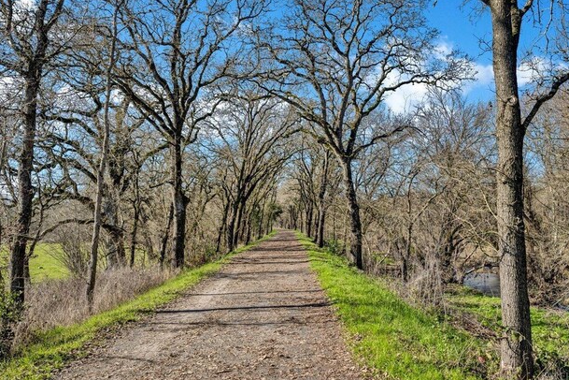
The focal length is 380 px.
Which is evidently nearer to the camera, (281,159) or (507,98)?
(507,98)

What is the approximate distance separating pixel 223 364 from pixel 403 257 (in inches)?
458

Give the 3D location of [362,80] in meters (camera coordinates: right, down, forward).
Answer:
(3.51, -4.97, 17.10)

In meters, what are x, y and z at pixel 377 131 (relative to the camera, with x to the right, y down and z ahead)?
(6.07, -3.79, 24.47)

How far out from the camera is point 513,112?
4.90 meters

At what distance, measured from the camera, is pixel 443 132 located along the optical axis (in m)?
19.8

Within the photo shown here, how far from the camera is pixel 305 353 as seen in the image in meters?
5.68

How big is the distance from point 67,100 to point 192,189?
627 inches

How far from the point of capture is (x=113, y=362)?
555cm

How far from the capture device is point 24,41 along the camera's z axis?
7.89 m

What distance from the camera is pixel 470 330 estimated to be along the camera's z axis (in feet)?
26.0

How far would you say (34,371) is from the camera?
5232mm

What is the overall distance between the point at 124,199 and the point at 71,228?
105 inches

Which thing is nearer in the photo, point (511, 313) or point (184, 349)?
point (511, 313)

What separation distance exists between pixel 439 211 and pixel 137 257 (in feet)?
62.5

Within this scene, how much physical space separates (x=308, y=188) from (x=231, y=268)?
2138cm

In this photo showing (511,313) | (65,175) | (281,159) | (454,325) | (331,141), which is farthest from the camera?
(281,159)

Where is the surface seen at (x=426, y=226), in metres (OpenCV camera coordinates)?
(5.99, 1.56, 15.85)

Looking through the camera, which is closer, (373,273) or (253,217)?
(373,273)

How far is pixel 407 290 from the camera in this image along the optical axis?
9.79 meters

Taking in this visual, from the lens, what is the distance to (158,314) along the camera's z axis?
8.09m

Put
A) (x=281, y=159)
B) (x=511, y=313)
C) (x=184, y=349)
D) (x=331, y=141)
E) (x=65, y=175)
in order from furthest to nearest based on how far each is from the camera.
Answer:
(x=281, y=159) > (x=331, y=141) > (x=65, y=175) > (x=184, y=349) > (x=511, y=313)

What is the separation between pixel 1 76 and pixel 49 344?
16.8 ft
